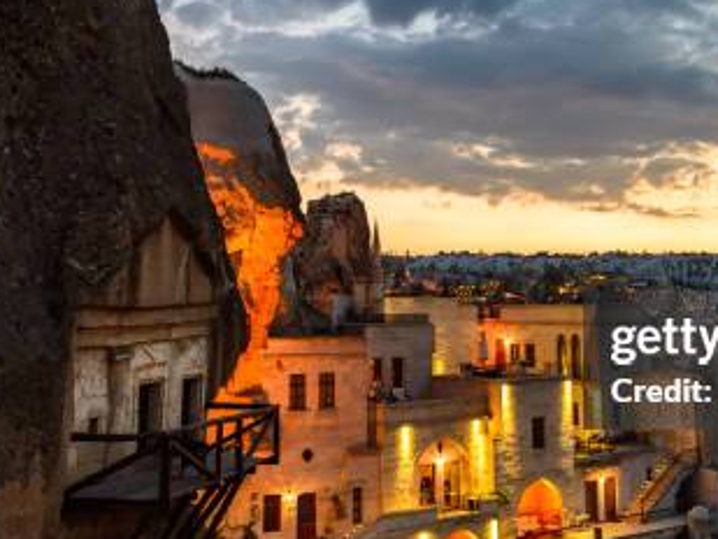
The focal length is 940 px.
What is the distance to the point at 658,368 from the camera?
61040 mm

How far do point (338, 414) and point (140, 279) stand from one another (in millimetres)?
28034

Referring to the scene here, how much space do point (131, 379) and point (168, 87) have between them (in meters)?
4.92

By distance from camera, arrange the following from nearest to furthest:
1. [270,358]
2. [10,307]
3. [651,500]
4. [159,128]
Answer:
[10,307], [159,128], [270,358], [651,500]

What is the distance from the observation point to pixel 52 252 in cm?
1326

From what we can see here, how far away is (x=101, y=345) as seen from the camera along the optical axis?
49.7 feet

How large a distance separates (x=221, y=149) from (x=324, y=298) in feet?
54.1

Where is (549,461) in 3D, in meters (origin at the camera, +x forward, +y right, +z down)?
(49.23, 9.99, 9.99)

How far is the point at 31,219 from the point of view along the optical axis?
13021 mm

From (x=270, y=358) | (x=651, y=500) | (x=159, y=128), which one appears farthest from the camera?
(x=651, y=500)

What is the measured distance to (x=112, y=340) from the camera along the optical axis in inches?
603

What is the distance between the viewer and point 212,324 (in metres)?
18.2

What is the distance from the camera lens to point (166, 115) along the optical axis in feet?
52.8

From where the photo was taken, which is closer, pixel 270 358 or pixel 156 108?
pixel 156 108

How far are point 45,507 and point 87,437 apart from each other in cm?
119

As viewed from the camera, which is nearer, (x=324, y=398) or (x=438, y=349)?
(x=324, y=398)

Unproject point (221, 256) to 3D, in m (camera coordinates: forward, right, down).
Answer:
(17.77, -2.50, -0.25)

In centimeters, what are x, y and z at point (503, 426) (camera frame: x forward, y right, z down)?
(4725, 725, 782)

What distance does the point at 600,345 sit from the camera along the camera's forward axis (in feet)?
194

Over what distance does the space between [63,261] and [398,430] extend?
103 feet

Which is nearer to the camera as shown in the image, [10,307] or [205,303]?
[10,307]

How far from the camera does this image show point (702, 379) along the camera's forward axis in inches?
2335

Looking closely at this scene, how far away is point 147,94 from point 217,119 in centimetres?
2330
